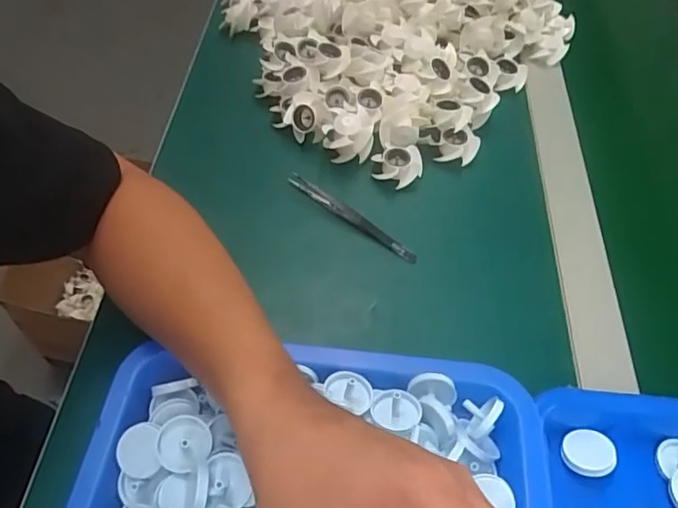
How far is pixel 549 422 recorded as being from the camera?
1.183ft

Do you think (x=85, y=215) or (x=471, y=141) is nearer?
(x=85, y=215)

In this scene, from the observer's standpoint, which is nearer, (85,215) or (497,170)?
(85,215)

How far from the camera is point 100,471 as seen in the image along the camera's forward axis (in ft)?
1.078

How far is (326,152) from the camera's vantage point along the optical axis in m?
0.518

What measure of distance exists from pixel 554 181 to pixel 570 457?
46.9 centimetres

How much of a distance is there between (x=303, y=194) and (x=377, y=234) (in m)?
0.077

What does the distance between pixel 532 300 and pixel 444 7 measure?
0.324 metres

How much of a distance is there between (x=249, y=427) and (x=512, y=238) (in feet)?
1.019

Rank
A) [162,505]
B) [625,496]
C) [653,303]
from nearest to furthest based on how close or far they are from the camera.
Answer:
[162,505], [625,496], [653,303]

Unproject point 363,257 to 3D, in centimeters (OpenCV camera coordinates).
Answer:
(1.9, 0.3, 44.0)

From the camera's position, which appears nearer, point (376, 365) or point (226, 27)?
point (376, 365)

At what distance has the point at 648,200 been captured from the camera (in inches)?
58.42

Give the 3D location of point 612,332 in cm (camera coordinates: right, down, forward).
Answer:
(41.6, 11.9, 85.3)

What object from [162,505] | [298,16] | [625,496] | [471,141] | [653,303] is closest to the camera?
[162,505]

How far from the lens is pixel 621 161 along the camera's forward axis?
145.0 cm

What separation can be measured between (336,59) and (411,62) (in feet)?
0.251

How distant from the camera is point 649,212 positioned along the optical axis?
4.917 feet

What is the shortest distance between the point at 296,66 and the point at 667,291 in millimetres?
1494

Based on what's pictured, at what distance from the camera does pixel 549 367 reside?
421 mm

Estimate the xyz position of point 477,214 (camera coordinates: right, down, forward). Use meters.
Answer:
(0.120, -0.034, 0.484)

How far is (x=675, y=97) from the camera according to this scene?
1.289 metres

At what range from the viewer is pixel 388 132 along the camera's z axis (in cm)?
49.7
